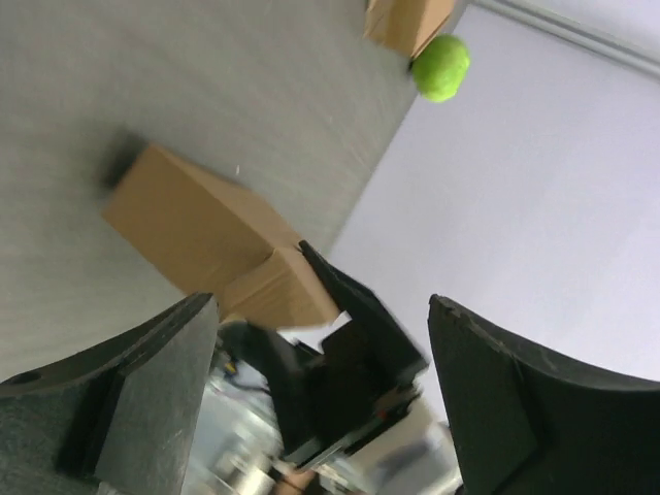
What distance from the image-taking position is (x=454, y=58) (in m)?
0.62

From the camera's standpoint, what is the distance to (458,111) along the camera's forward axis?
834 mm

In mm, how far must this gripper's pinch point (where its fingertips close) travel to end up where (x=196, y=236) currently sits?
100

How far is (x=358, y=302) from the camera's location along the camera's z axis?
25.8 centimetres

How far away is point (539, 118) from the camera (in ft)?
2.64

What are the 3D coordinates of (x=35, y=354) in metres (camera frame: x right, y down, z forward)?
(-0.184, 0.065, 0.249)

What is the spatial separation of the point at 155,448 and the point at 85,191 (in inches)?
7.05

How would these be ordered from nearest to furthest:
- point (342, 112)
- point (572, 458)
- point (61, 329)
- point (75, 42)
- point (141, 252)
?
point (572, 458) < point (75, 42) < point (141, 252) < point (61, 329) < point (342, 112)

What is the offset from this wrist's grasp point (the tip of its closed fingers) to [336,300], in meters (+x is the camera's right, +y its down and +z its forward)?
(0.007, 0.014, 0.108)

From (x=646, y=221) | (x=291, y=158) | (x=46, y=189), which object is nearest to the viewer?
(x=46, y=189)

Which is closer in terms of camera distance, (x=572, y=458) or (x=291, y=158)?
(x=572, y=458)

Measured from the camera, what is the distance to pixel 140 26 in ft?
0.65

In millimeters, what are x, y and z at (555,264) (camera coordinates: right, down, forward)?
(443, 29, 794)

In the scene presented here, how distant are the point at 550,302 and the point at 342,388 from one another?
68.5 cm

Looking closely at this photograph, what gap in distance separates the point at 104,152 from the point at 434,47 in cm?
55.7

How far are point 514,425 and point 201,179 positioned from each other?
0.20m

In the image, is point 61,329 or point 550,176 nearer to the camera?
point 61,329

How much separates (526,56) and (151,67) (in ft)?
2.71

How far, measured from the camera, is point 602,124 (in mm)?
780

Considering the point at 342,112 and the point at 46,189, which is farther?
the point at 342,112

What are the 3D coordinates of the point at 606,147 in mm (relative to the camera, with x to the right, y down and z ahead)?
(536, -198, 778)

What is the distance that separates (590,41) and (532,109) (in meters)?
0.16

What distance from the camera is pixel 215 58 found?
0.841 ft

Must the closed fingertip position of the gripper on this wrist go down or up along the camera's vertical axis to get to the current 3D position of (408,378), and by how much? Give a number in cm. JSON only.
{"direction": "down", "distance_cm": 5.7}

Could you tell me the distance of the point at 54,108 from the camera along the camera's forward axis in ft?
0.60

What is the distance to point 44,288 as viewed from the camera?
0.23m

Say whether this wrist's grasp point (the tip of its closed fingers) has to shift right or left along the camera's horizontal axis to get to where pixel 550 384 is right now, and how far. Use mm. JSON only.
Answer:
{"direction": "right", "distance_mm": 38}
